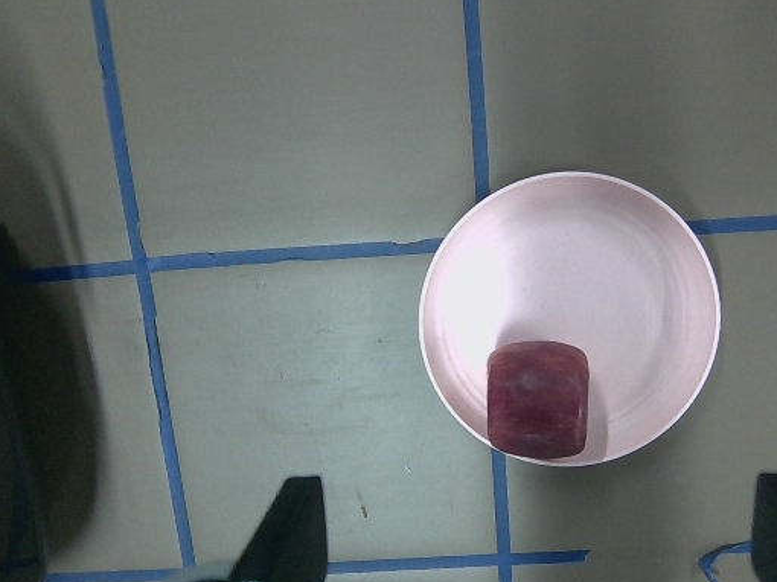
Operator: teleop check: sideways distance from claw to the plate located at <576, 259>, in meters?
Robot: right 0.042 meters
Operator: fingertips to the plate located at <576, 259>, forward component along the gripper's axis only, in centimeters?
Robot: about 33.0 centimeters
